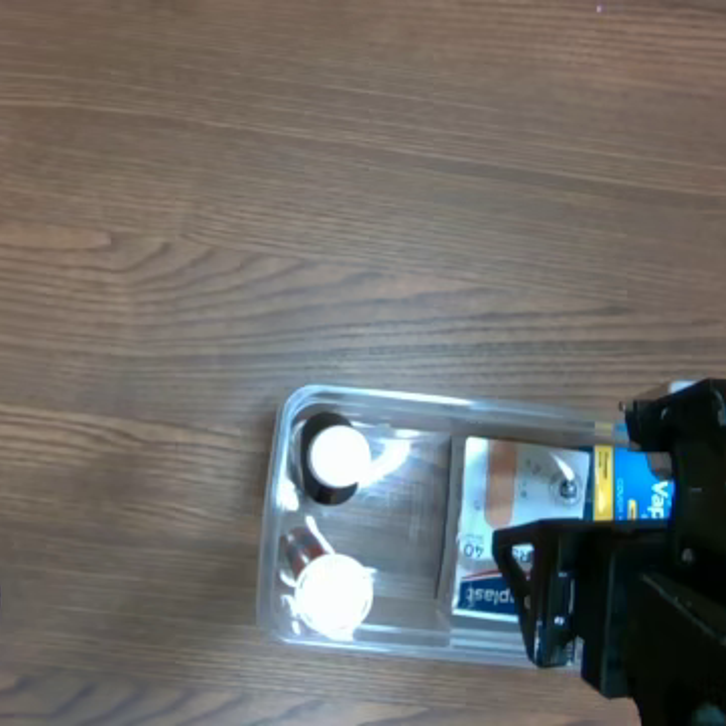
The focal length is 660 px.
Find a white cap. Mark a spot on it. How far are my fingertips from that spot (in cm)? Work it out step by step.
Where the fingertips would meet: pixel (301, 596), depth ≈ 9.5 cm
White cap: pixel (337, 446), depth ≈ 32.0 cm
Forward = object depth - fingertip depth = 32.0 - 9.5 = 22.5 cm
Right of the fingertips ≈ 1.5 cm
Down from the fingertips ≈ 0.6 cm
Distance = sqrt(forward^2 + right^2 + down^2) = sqrt(22.5^2 + 1.5^2 + 0.6^2) = 22.6 cm
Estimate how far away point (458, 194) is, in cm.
47.6
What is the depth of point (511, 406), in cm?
45.7
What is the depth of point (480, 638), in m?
0.41
